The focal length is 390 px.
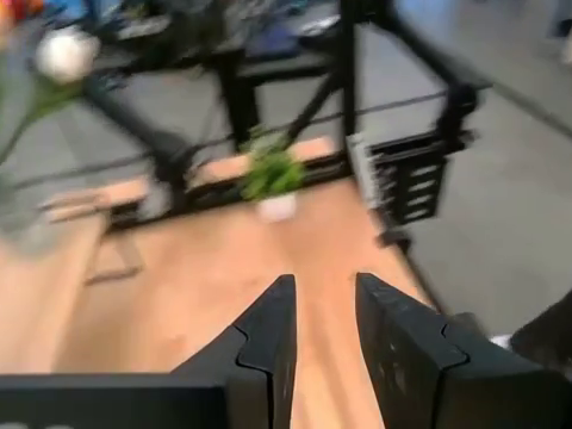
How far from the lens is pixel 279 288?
0.093m

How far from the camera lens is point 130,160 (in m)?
2.563

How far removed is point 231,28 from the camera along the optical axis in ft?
1.551

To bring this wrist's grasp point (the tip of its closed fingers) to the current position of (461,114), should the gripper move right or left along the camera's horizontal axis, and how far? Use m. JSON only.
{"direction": "right", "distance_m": 0.360}

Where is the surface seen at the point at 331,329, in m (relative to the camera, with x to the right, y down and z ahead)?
(0.068, 0.172, 0.573)

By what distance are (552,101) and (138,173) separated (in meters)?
2.931

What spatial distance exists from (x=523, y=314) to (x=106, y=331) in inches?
62.28

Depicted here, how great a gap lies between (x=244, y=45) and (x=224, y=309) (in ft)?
2.797

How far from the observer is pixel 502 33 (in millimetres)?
3738

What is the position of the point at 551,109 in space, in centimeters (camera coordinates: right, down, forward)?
(186.3, -74.1, 269.1)

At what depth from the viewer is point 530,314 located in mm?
1549

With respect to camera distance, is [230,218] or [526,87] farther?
[526,87]

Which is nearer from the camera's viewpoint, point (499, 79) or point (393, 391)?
point (393, 391)

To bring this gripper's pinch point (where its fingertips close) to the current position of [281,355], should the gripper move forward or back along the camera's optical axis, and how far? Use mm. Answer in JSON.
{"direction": "back", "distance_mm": 39}

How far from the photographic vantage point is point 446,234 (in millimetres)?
1907

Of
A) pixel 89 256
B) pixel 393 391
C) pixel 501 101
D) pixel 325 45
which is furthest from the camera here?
pixel 501 101

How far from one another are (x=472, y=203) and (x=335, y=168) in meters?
1.496

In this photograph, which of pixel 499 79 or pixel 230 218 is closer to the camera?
pixel 230 218

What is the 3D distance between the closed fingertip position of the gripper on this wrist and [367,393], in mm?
455

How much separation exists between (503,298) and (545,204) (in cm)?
71.0

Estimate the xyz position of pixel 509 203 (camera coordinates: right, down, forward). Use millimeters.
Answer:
(1182, -60, 2029)

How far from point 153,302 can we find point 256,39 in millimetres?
993

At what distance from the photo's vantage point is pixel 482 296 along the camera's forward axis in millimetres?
1631

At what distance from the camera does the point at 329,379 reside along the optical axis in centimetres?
51.9

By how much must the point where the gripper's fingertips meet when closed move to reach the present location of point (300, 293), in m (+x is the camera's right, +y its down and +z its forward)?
(0.014, 0.109, 0.518)

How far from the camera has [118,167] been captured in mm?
2509

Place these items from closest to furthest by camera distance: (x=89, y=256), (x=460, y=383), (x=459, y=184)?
(x=460, y=383)
(x=89, y=256)
(x=459, y=184)
